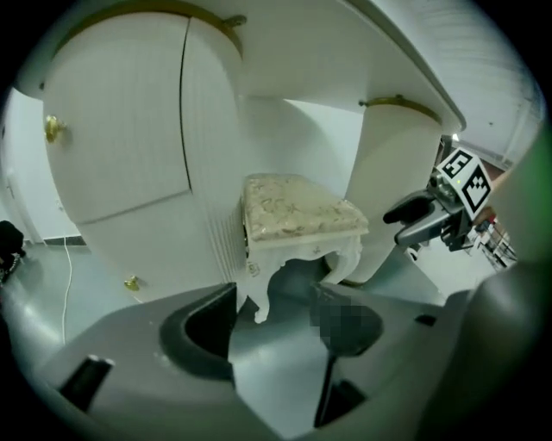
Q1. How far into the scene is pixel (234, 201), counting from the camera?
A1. around 10 in

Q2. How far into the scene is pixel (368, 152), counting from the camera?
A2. around 13 in

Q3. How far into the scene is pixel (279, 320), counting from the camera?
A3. around 16 in

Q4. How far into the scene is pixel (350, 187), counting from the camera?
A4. around 18 in

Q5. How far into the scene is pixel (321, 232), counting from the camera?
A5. around 9 in

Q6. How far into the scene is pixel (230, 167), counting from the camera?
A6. around 9 in

